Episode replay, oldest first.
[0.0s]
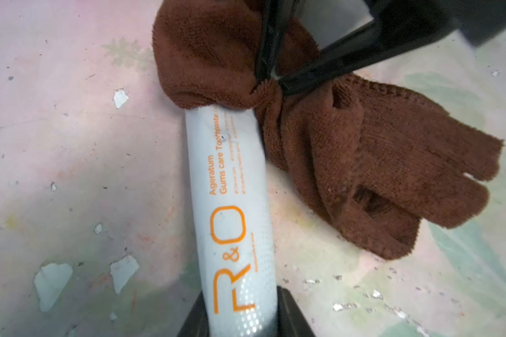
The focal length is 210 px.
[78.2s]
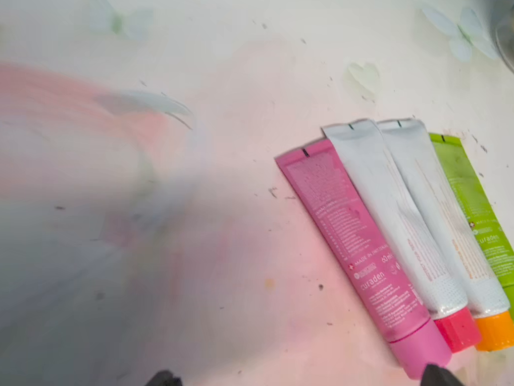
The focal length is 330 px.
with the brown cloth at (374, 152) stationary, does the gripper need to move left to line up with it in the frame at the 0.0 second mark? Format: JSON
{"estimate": false}
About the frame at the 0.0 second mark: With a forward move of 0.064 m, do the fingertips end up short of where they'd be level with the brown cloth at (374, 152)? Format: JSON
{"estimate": false}
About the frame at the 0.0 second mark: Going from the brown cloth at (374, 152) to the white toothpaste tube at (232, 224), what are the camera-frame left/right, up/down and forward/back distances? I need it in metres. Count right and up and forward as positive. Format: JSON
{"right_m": -0.064, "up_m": -0.027, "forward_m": -0.015}
